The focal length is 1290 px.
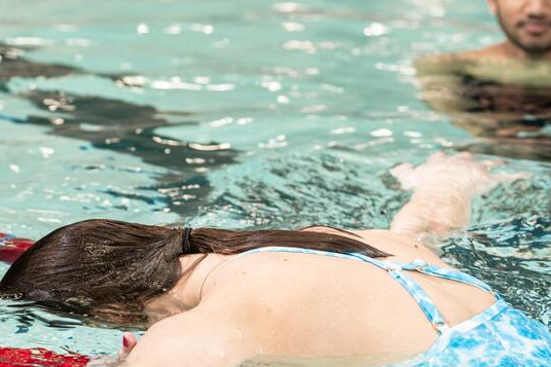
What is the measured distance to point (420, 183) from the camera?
169 inches

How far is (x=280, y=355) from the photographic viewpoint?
2.57 meters

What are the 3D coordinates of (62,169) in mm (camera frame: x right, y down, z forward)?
(-805, -55, 4860)

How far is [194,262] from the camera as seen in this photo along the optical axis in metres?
2.82

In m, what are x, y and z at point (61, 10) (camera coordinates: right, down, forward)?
(-1.30, -1.05, 7.83)

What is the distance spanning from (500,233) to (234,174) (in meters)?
1.12

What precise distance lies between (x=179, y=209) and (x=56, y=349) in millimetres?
1381

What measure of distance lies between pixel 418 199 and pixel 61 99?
7.64ft

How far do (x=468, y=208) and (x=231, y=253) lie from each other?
1510 millimetres

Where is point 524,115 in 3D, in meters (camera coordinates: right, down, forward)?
(1.06, -0.29, 5.62)

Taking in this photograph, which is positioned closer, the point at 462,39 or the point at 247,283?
the point at 247,283

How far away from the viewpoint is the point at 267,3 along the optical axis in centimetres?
830

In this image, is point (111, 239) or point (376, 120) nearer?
point (111, 239)

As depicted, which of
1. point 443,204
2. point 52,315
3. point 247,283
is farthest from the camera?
point 443,204

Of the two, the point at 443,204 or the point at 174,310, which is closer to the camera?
the point at 174,310

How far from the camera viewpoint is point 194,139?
533 centimetres

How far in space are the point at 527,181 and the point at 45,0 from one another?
4.33m

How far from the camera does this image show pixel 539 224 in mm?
4202

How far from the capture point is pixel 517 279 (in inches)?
142

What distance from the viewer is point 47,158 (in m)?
4.98

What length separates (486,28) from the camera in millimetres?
7806

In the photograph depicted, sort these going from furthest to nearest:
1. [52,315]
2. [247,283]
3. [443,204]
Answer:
[443,204] > [52,315] > [247,283]

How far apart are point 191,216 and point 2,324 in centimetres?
122
